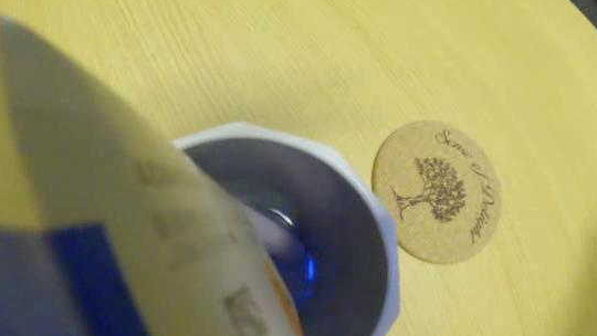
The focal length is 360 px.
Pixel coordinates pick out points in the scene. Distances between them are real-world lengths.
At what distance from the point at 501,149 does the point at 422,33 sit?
0.377 ft

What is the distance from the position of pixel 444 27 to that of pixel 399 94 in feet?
0.325

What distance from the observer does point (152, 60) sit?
204 millimetres

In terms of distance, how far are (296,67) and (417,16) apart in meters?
0.125

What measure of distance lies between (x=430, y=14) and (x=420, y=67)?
70mm

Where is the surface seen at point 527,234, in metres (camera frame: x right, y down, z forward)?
(0.171, 0.048, 0.213)

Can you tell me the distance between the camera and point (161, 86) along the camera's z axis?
20.0cm

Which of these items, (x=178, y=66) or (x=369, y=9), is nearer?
(x=178, y=66)

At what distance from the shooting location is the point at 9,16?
197mm

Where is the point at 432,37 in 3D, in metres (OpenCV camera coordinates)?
(0.109, -0.119, 0.247)

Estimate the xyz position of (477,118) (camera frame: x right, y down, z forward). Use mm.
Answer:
(132, -44, 233)

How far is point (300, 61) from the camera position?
0.721 feet

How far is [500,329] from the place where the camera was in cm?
18.8

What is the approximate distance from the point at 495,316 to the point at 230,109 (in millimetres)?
231

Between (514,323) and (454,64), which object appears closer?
(514,323)

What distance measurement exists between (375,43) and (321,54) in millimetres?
45

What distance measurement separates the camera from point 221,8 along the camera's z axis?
223 millimetres

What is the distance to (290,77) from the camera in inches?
8.46

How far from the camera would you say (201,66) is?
8.18 inches

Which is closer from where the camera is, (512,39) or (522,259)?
(522,259)

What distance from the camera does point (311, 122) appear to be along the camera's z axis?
208mm
